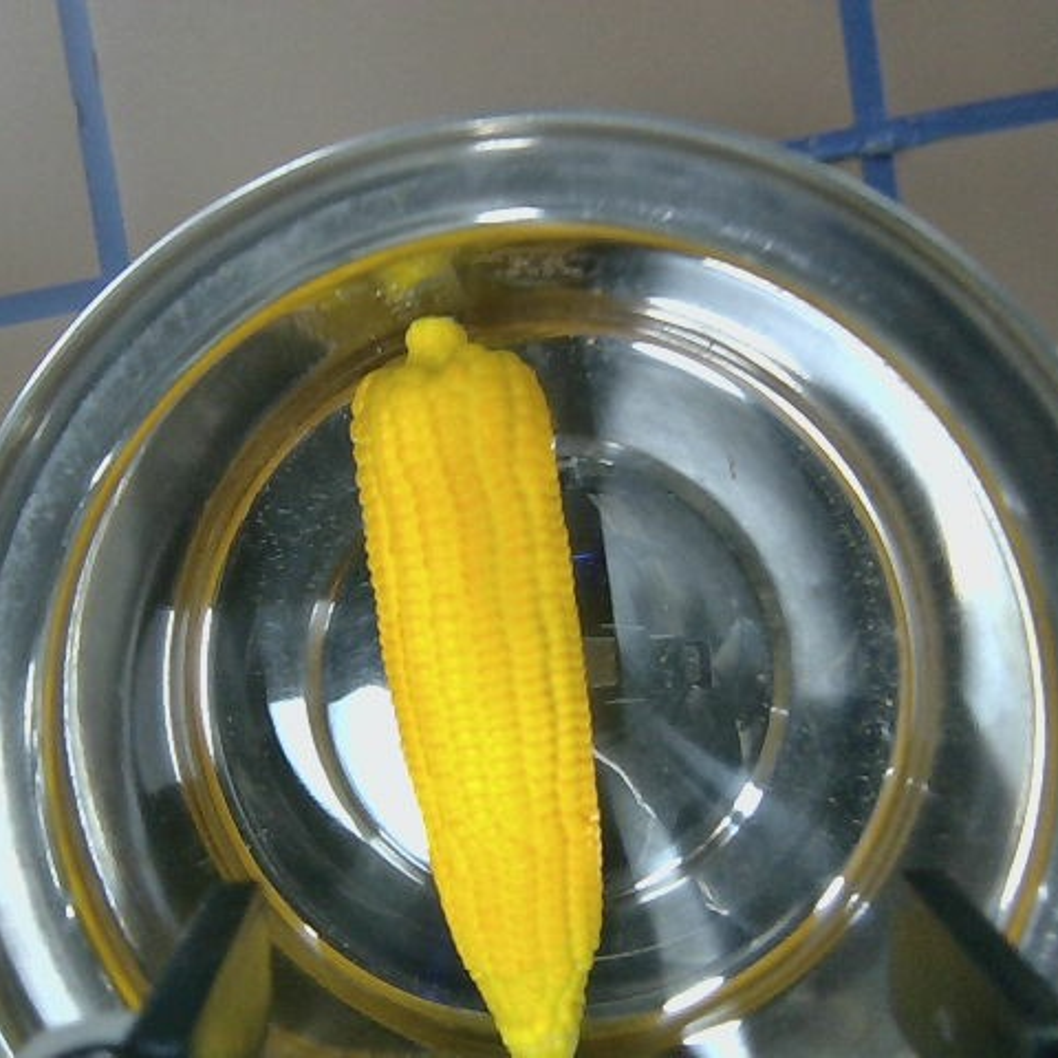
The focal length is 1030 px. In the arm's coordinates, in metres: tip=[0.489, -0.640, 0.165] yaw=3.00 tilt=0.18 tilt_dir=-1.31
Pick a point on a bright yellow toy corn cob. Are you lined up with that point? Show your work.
Bright yellow toy corn cob: pixel (455, 439)
Spot straight below the gripper: (573, 796)
Offset right in the picture: about -0.024 m
Offset up in the picture: about 0.082 m
Picture right, in the arm's axes = (cos(yaw), sin(yaw)) = (cos(3.00), sin(3.00)) = (-0.990, 0.141)
Picture up, in the arm's axes = (-sin(yaw), cos(yaw)) = (-0.141, -0.990)
Move = offset right * picture right + offset up * picture up = -0.024 * (-0.990, 0.141) + 0.082 * (-0.141, -0.990) = (0.012, -0.085) m
New position = tip + move = (0.489, -0.640) + (0.012, -0.085) = (0.501, -0.725) m
Length of the move = sqrt(0.012^2 + (-0.085)^2) = 0.086 m
Lined up (within 0.02 m)? 0.086 >= 0.02, so no
